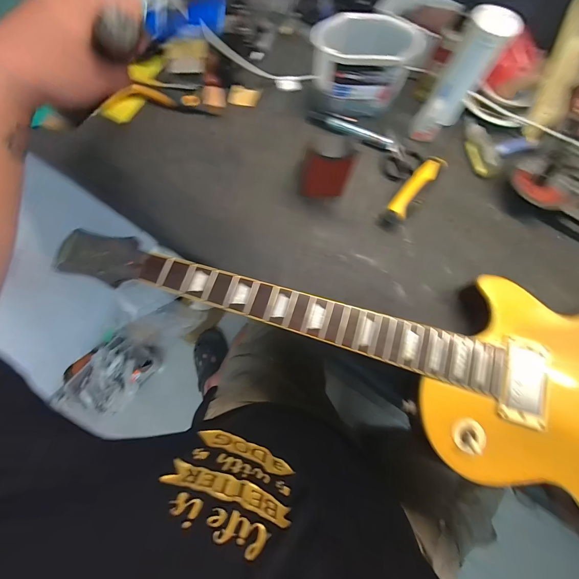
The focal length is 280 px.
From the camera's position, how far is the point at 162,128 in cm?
45.7

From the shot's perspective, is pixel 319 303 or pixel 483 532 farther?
pixel 483 532

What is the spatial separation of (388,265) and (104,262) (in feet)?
1.357

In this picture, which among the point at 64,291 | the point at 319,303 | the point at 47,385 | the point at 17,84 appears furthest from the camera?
the point at 47,385

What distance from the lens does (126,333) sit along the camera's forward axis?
103.6 centimetres

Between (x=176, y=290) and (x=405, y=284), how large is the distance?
1.022 feet

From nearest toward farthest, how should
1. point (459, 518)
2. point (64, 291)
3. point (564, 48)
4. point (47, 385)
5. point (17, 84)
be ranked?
point (17, 84), point (564, 48), point (459, 518), point (64, 291), point (47, 385)

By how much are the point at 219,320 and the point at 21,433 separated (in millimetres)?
869

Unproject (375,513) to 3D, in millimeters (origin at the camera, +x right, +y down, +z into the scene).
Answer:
(131, 340, 431)

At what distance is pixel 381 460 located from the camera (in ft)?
1.507

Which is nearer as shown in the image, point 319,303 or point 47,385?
point 319,303

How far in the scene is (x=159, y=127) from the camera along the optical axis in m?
0.457

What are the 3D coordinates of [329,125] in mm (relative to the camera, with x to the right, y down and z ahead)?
(64, -267, 461)

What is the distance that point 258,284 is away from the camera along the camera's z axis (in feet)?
1.188

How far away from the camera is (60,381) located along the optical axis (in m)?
0.980

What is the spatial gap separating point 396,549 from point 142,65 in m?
0.852

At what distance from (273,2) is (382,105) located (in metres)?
0.270

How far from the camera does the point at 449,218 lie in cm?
43.9

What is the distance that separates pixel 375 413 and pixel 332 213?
784 millimetres

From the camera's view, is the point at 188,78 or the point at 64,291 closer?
the point at 188,78

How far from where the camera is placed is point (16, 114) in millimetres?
237

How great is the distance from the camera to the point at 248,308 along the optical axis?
1.160ft

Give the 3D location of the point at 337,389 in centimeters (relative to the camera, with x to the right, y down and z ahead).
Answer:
(17.9, 37.1, 105.2)
